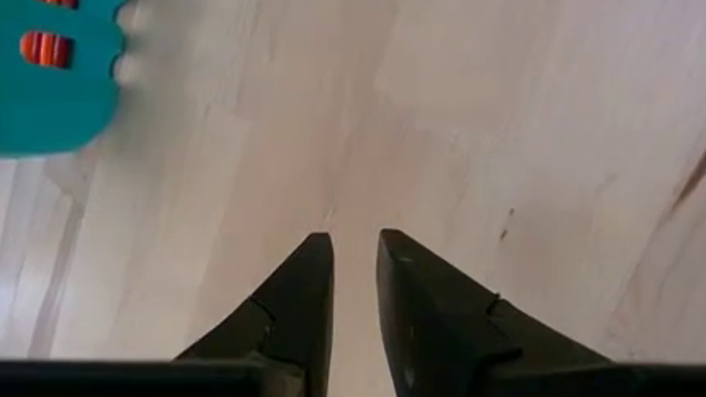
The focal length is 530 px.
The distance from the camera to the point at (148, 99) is 24.7 centimeters.
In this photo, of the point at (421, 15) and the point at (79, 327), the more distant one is the point at (79, 327).
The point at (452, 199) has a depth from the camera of 17.6 centimeters.
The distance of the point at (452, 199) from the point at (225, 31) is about 12.1 centimeters.
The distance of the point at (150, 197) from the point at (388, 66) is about 13.5 centimeters.
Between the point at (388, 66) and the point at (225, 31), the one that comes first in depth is the point at (388, 66).
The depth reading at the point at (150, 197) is 24.8 centimeters.
